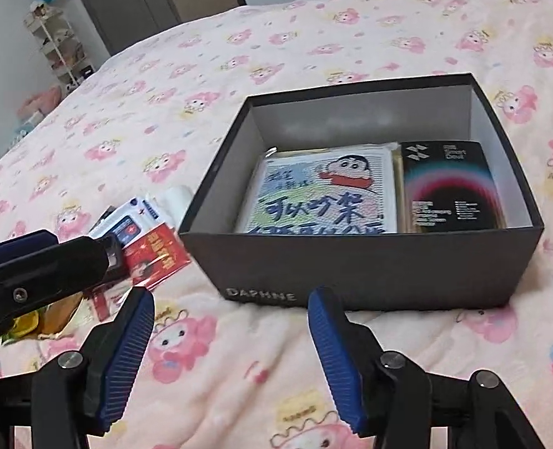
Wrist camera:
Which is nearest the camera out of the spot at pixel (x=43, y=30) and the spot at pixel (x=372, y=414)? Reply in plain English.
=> Pretty sure it's the spot at pixel (x=372, y=414).
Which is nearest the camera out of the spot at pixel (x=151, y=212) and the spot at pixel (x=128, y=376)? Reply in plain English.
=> Pretty sure it's the spot at pixel (x=128, y=376).
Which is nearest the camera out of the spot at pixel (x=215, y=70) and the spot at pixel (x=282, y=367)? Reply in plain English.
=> Pretty sure it's the spot at pixel (x=282, y=367).
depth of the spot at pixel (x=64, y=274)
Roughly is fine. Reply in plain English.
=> Close to 103 mm.
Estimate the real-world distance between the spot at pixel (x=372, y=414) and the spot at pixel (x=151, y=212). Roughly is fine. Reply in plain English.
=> About 447 mm apart.
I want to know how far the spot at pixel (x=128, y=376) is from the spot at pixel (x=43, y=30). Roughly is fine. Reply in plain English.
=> Somewhere around 2869 mm.
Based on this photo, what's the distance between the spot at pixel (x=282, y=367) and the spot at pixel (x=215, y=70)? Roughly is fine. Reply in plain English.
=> Estimated: 741 mm.
